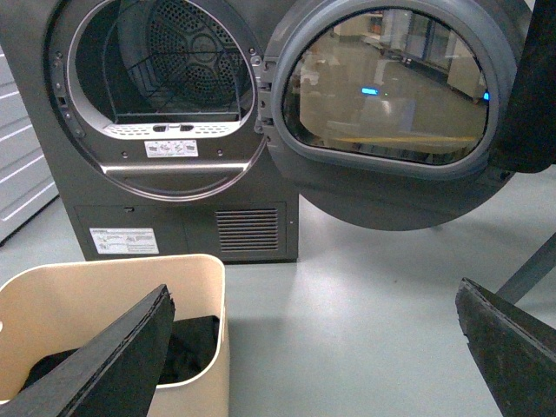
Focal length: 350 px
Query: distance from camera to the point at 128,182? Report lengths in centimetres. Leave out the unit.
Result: 85
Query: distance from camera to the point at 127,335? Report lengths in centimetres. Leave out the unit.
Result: 8
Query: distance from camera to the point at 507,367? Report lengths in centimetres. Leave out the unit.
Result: 8
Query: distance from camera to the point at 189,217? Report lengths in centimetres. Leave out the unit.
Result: 88
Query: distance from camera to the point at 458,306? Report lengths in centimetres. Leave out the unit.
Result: 10
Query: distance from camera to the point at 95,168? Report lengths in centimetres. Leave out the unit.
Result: 83
